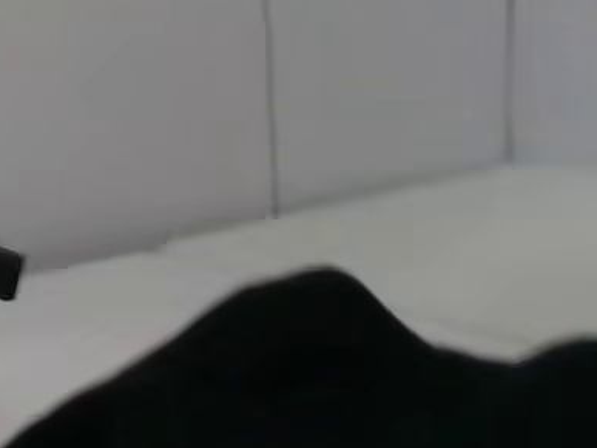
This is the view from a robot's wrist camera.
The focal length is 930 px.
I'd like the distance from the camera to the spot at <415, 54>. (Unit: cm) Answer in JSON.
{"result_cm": 113.5}
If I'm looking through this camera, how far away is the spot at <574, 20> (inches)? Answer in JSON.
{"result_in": 45.9}
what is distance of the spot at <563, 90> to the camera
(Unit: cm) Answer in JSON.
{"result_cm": 119.5}
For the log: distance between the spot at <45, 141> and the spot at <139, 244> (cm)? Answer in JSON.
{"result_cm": 14.6}
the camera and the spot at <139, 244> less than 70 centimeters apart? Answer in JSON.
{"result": false}
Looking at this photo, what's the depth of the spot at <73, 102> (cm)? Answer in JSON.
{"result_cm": 88.5}
